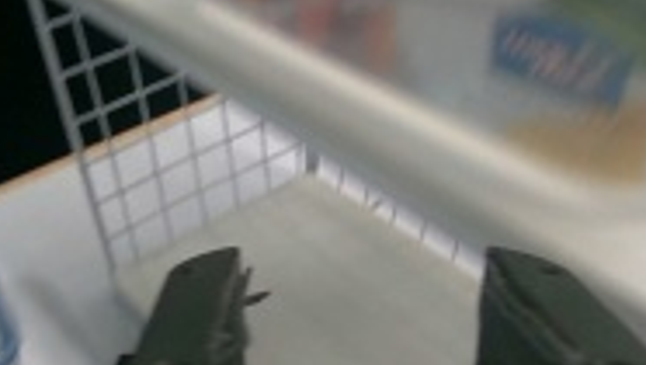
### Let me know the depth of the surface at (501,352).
3.5 in

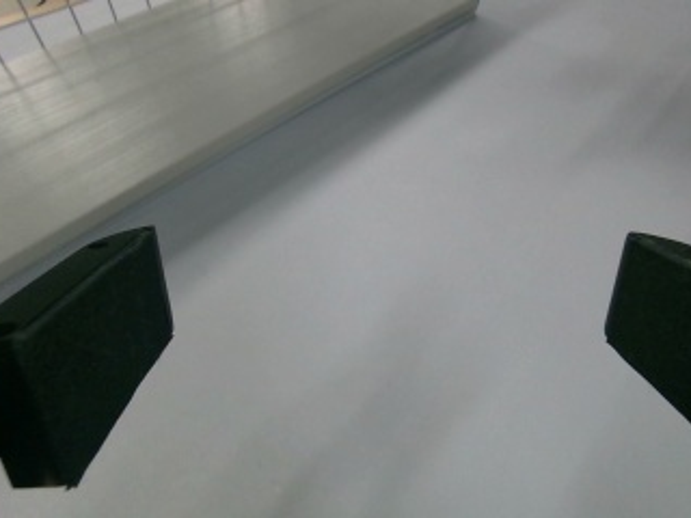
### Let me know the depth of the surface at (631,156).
10.7 in

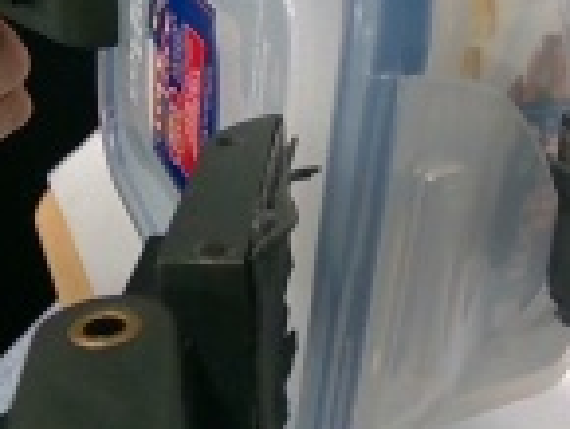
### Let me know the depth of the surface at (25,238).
53.4 in

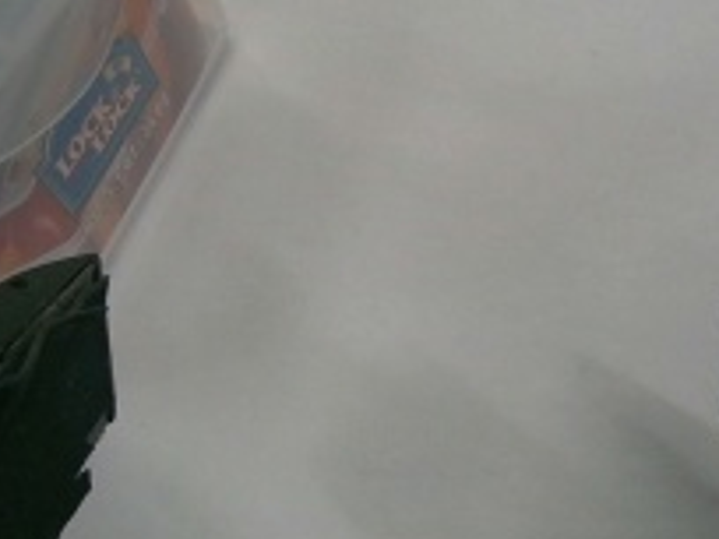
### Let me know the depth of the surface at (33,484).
3.0 in

